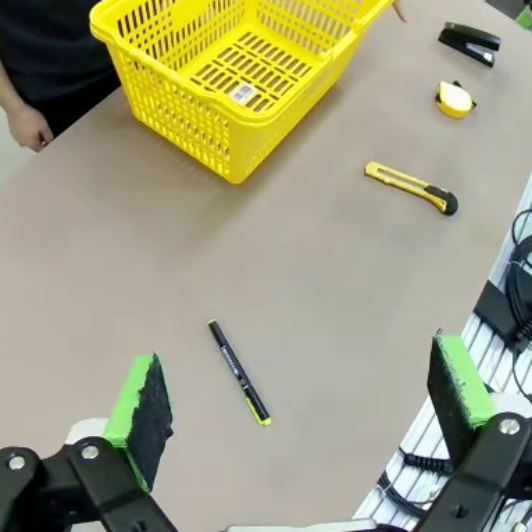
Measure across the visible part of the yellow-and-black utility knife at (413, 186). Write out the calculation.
Actual size ~ 14.3 cm
Endpoints: (369, 164), (457, 208)
Size in pixels = sqrt((457 - 369)**2 + (208 - 164)**2) = 98 px
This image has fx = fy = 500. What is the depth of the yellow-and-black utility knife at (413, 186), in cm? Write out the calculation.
Distance = focal length * actual size / size in pixels = 500 * 14.3 / 98 = 73.0 cm
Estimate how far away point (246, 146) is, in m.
0.560
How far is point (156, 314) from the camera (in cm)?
56.6
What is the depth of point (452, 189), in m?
0.716
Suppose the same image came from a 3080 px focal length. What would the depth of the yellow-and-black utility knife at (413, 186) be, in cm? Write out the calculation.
Distance = focal length * actual size / size in pixels = 3080 * 14.3 / 98 = 449.4 cm
